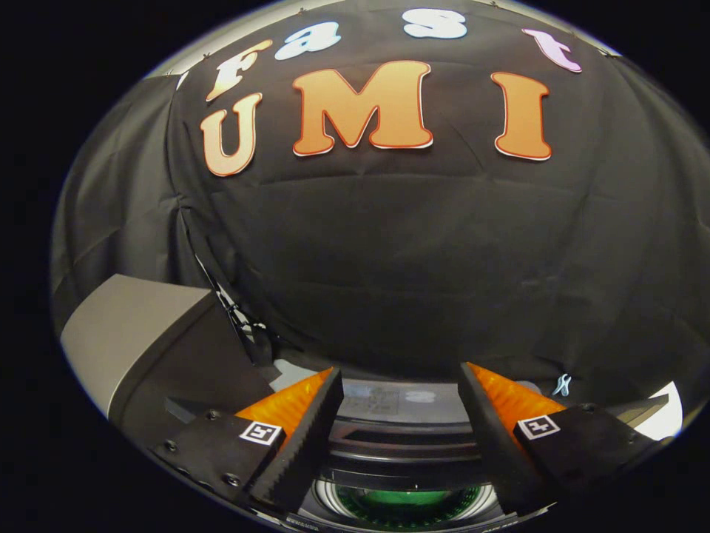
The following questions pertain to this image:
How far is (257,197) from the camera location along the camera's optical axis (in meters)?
0.755

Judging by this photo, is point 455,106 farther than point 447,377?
No

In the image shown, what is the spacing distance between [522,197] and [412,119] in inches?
14.59

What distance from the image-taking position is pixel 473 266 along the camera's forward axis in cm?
63.8

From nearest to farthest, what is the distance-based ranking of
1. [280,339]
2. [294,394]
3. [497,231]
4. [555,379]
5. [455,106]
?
[294,394], [455,106], [497,231], [555,379], [280,339]

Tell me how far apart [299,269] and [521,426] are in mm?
856

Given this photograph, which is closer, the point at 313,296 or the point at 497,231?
the point at 497,231

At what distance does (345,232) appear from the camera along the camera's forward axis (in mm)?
717

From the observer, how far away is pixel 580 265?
0.512 meters

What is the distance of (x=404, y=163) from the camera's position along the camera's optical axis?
56.3 centimetres

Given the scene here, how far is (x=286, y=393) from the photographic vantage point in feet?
0.368

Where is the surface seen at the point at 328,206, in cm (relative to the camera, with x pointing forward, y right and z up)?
(69.1, -8.4, 20.2)

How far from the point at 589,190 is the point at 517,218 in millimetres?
273

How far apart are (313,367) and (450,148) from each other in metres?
1.339

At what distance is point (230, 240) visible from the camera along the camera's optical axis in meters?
0.962

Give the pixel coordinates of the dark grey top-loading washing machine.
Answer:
[400,444]

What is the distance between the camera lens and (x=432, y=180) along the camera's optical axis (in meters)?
0.563

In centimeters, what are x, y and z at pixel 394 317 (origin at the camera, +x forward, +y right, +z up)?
(82.8, 13.6, -20.5)
